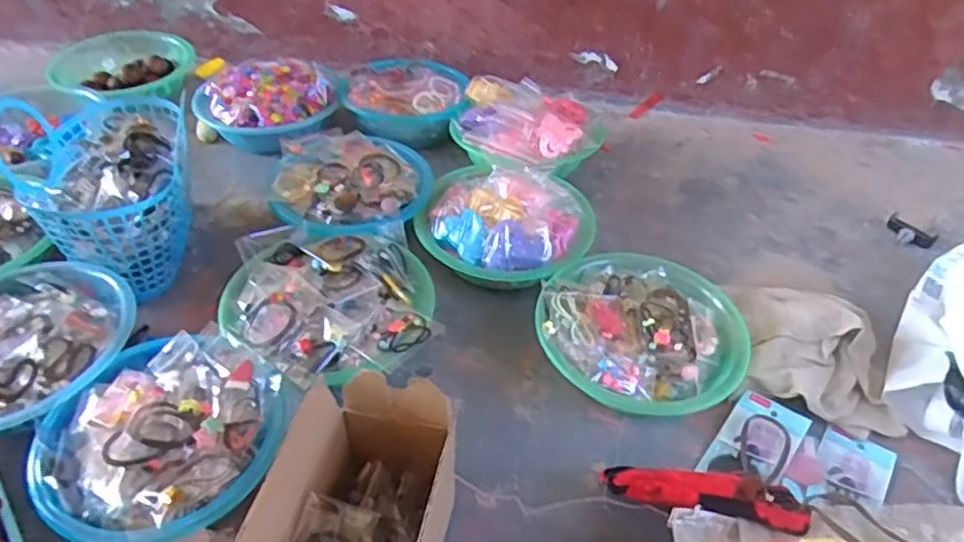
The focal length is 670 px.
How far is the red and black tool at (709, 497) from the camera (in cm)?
60.9
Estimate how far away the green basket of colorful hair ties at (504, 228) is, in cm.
90.2
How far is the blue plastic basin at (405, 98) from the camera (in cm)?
114.8
